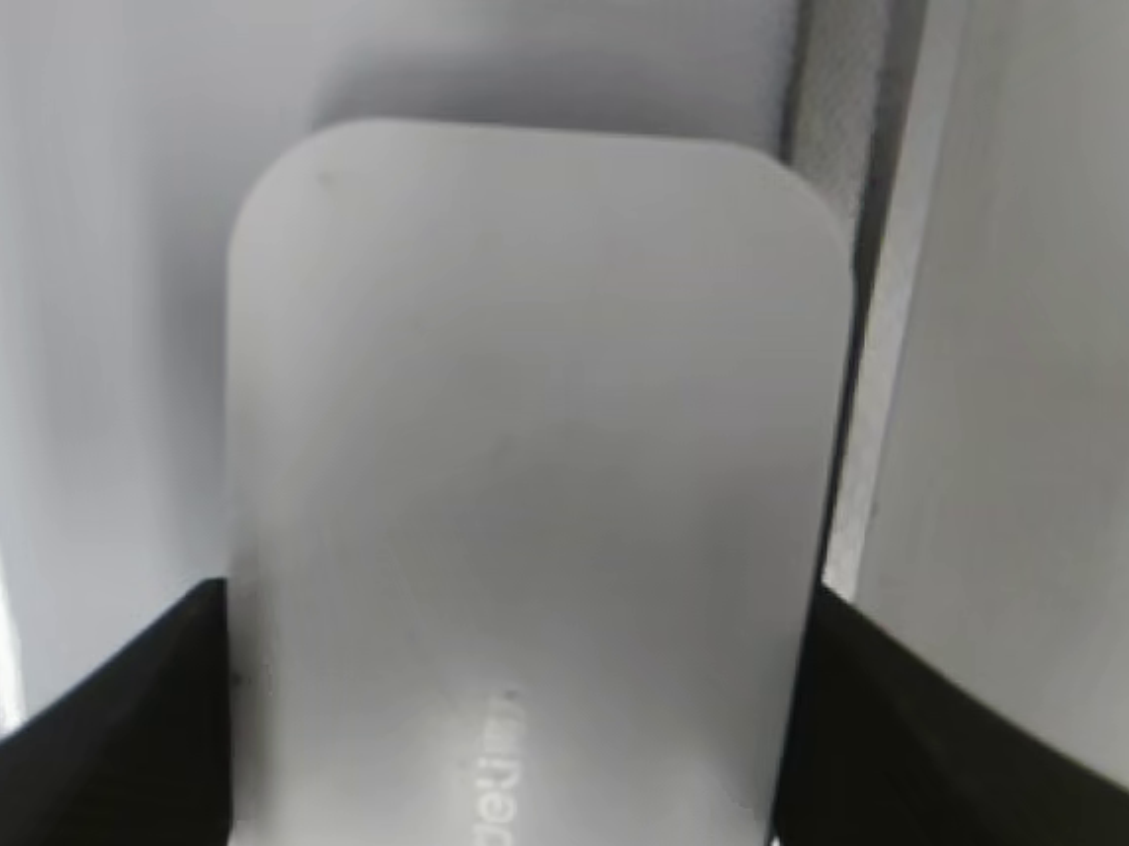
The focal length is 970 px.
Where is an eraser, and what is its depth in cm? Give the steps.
Position in the image: (533, 377)
Edges: (233, 533), (820, 533)
Span in the image = 820 − 233 = 587 px
Actual span ≈ 6.0 cm
Distance from the camera = focal length × actual span / span in the image = 970 × 6.0 / 587 = 9.9 cm
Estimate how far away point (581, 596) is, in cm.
10.0
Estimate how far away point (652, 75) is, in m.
0.120
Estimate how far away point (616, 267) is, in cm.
9.2
